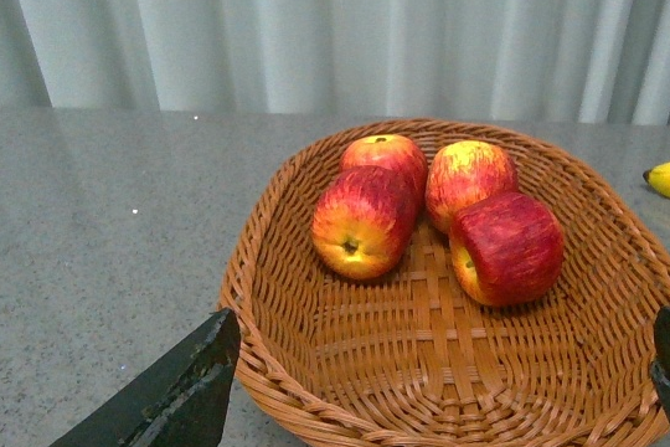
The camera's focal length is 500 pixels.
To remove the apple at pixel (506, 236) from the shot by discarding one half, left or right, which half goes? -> right
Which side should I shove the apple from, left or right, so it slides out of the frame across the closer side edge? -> left
